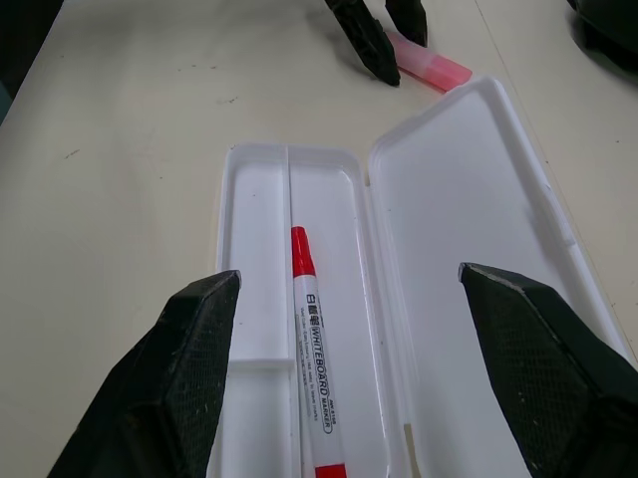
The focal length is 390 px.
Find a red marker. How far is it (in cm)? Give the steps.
Position in the image: (311, 334)
Edge pixels: (299, 355), (327, 351)
Span in the image = sqrt((327 - 299)^2 + (355 - 351)^2) = 28 px
Real span: about 1.3 cm
Distance from the camera = focal length * real span / span in the image = 390 * 1.3 / 28 = 18.1 cm
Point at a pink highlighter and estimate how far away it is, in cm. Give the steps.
Position in the image: (415, 59)
Edge pixels: (417, 76), (429, 50)
Span in the image = sqrt((429 - 417)^2 + (76 - 50)^2) = 29 px
Real span: about 2.3 cm
Distance from the camera = focal length * real span / span in the image = 390 * 2.3 / 29 = 30.9 cm
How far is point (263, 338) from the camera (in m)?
0.197
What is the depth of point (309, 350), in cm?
18.8
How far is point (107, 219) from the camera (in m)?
0.217
